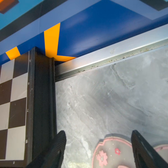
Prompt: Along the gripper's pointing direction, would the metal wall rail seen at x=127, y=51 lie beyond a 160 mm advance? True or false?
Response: false

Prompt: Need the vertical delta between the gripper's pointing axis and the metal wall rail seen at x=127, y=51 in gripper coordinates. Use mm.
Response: up: 61 mm

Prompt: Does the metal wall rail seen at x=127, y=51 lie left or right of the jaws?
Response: right

